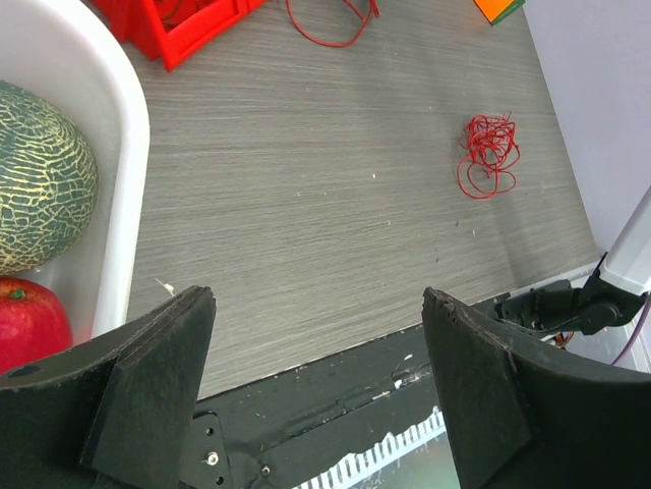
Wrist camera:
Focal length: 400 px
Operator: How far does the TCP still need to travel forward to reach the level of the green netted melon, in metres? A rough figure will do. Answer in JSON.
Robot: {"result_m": 0.09}
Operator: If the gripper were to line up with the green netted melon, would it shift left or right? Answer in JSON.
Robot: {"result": "left"}
